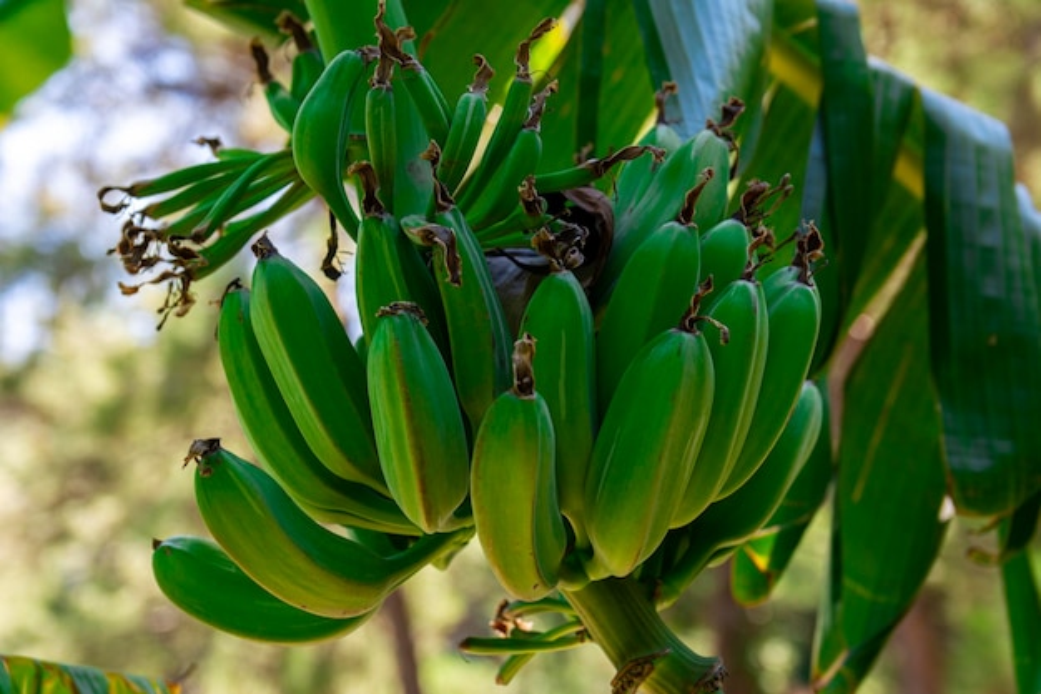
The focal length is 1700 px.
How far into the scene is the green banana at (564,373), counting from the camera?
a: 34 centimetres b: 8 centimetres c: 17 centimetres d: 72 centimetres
d
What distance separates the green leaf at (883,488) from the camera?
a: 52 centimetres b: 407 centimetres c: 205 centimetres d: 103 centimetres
d
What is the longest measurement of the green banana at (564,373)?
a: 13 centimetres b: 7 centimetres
a
